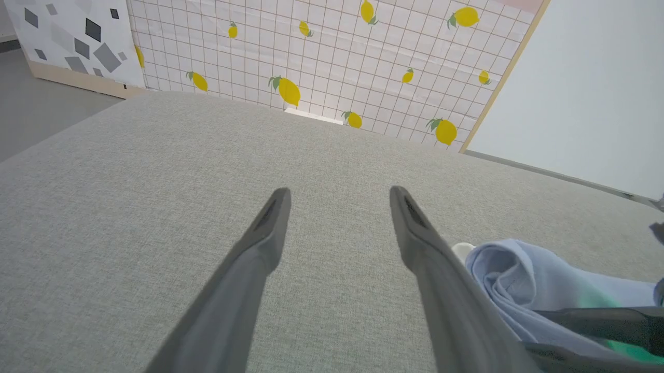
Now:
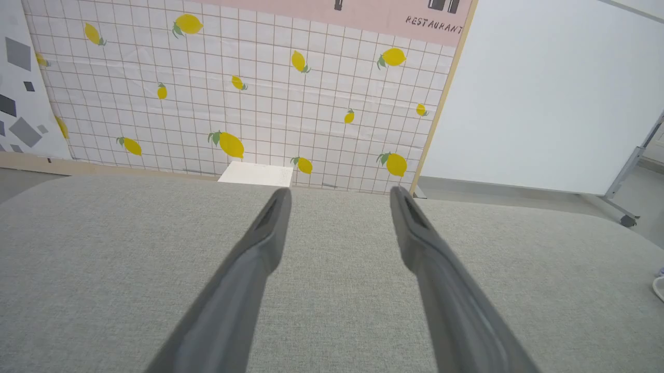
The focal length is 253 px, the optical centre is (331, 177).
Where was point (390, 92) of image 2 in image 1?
[455, 55]
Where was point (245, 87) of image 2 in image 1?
[310, 34]
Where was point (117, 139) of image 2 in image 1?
[187, 73]
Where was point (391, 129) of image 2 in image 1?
[449, 94]
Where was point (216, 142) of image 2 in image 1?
[275, 87]
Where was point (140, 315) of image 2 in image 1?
[252, 190]
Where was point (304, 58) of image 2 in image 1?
[373, 9]
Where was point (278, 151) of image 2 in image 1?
[331, 103]
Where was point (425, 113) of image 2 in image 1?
[487, 81]
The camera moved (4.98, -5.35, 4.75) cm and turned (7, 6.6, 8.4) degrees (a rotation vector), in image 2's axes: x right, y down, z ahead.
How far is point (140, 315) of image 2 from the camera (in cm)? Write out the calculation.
Same point in image 1: (252, 190)
Lens distortion: too large to triangulate
Depth by eye ≈ 19.5 cm
